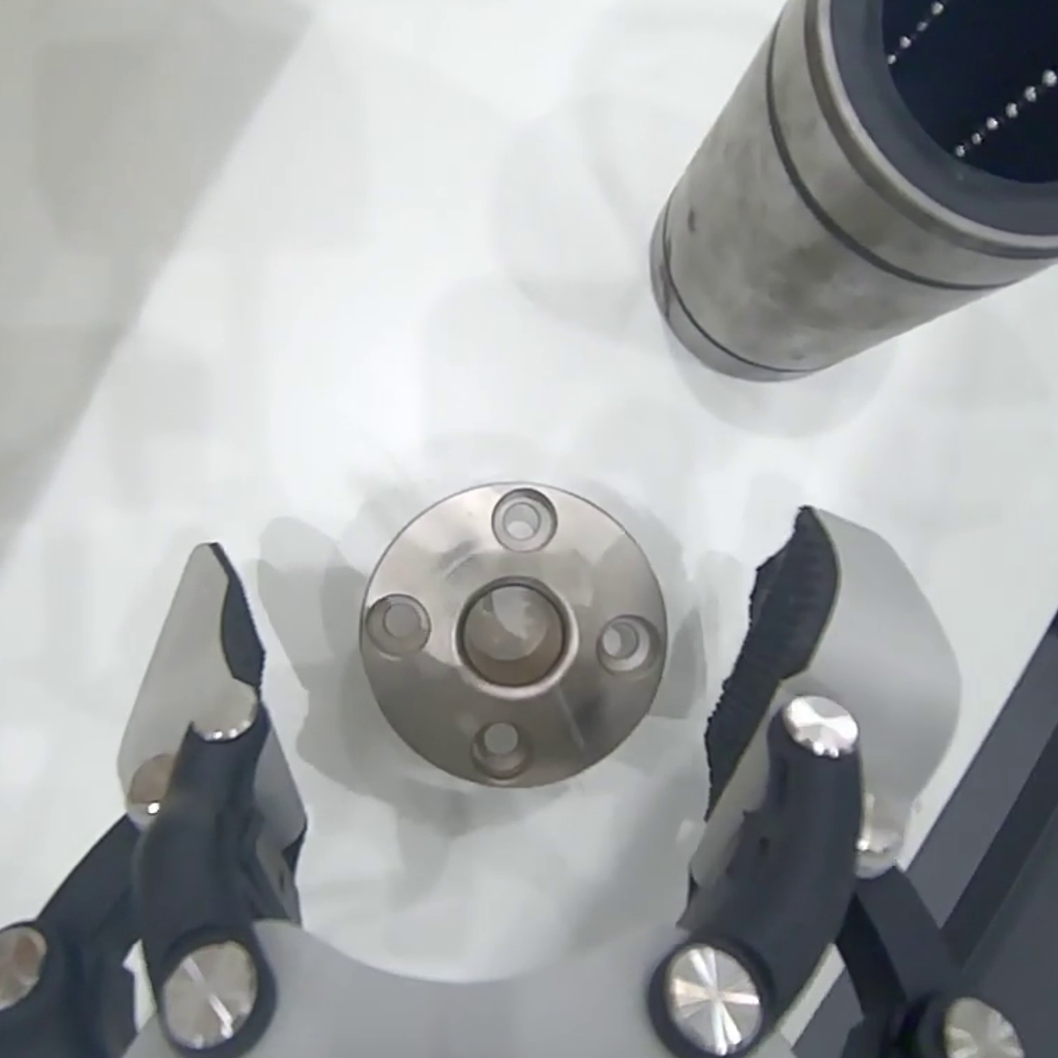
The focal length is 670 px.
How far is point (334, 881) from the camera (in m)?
0.14
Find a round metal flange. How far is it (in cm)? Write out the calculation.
Position in the image: (517, 635)
Opposite edges: (361, 635), (666, 635)
Span in pixels = 666 - 361 = 305 px
Physical span ~ 5.2 cm
Distance = focal length * physical span / span in pixels = 670 * 5.2 / 305 = 11.4 cm
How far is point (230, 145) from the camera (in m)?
0.14
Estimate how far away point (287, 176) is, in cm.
13.9
